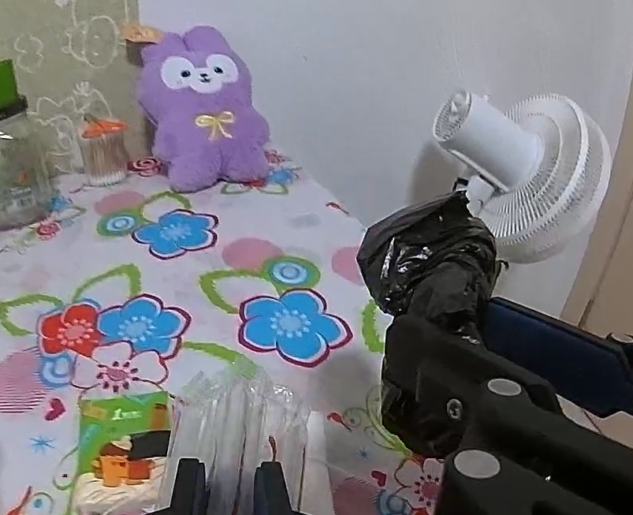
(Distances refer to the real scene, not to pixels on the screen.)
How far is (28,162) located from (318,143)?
43.8cm

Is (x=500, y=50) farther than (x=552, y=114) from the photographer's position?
Yes

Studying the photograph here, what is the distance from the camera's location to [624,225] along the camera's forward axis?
104.9cm

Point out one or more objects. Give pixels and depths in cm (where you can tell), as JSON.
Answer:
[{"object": "clear plastic packet", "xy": [236, 500]}, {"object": "purple bunny toy", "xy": [203, 110], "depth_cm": 52.3}]

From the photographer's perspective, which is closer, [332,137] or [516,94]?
[332,137]

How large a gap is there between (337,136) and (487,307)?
65.4 cm

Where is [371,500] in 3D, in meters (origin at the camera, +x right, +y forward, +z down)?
(0.034, 0.235, 0.127)

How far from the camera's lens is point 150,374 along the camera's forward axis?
0.30 m

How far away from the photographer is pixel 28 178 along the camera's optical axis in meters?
0.45

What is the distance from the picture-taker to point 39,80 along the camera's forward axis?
0.52 meters

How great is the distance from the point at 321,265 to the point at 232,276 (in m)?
0.08

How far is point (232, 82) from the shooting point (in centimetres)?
54.6

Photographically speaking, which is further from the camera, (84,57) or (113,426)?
(84,57)

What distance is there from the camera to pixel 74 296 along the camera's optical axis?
14.44 inches

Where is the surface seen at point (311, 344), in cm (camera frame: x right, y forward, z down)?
(-0.3, 33.6, 6.0)

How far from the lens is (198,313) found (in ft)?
1.17

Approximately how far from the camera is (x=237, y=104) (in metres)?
0.55

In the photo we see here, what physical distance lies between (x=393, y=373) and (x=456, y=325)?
0.073 ft
